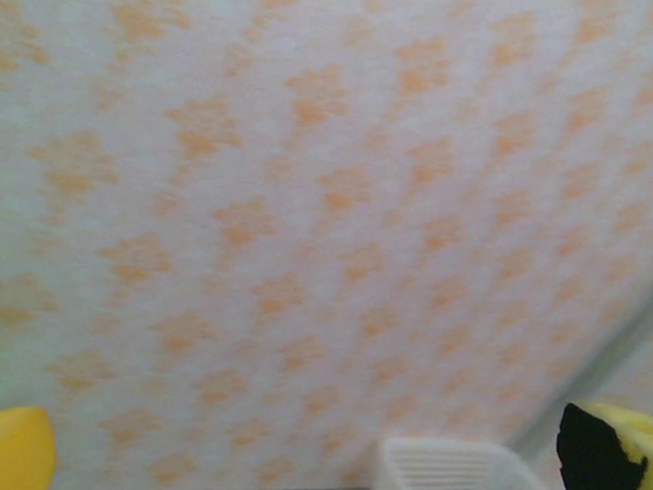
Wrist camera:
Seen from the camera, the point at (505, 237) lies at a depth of 60.0 centimeters.
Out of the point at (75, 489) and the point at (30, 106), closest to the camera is the point at (30, 106).
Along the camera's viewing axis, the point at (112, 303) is 41.8 centimeters out.
